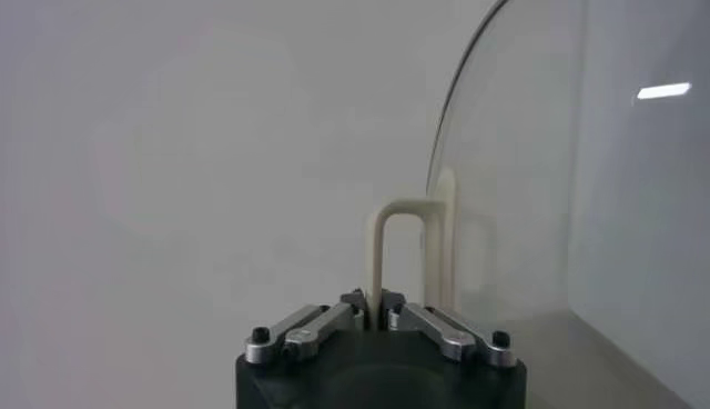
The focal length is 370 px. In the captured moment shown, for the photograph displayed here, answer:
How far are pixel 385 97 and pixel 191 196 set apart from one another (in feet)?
1.209

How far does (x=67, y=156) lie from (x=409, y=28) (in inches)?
24.42

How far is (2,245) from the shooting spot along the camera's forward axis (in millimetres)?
675

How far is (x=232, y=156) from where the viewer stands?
23.95 inches

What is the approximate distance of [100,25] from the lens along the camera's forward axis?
0.590 metres

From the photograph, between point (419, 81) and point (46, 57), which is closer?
point (419, 81)

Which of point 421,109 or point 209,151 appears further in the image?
point 209,151

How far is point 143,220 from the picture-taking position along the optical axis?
2.116ft

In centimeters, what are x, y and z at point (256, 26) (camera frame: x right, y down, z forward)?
(-15.6, -28.1, 56.8)

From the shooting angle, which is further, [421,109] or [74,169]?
[74,169]

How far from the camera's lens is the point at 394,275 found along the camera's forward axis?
61.1 cm

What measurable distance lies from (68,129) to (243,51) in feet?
1.121

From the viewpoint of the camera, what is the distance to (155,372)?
0.695m

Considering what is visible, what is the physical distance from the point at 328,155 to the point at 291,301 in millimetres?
264

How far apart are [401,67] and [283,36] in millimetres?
190

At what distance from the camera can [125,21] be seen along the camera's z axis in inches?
23.04

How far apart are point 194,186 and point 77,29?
31.6 cm

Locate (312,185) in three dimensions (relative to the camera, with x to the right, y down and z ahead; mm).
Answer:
(-73, -34, 602)

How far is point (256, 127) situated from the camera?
596 millimetres

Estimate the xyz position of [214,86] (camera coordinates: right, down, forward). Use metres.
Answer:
(-0.231, -0.195, 0.591)

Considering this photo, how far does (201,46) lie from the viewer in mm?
582
